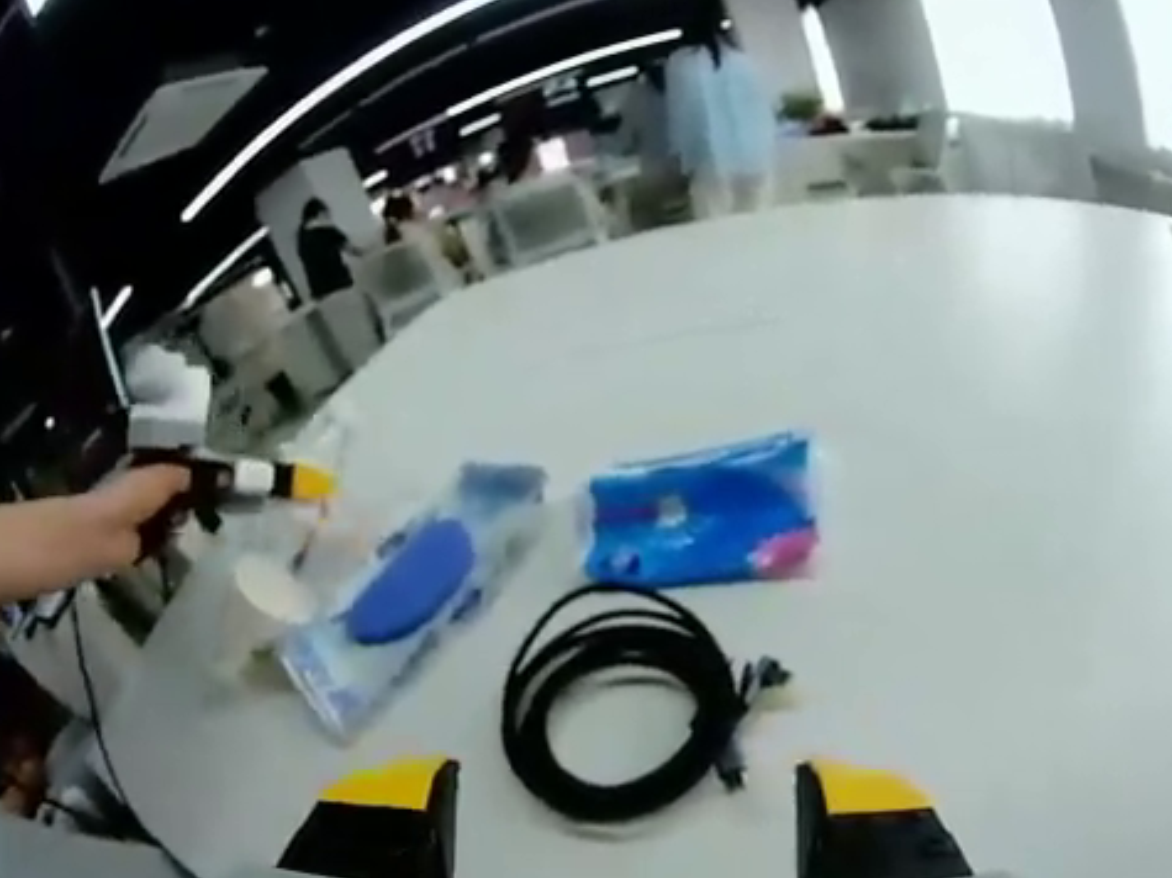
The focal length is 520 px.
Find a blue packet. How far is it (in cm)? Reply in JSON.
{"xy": [719, 516], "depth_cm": 28.7}
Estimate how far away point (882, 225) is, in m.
0.656
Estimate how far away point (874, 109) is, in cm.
265.0
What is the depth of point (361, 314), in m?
2.983
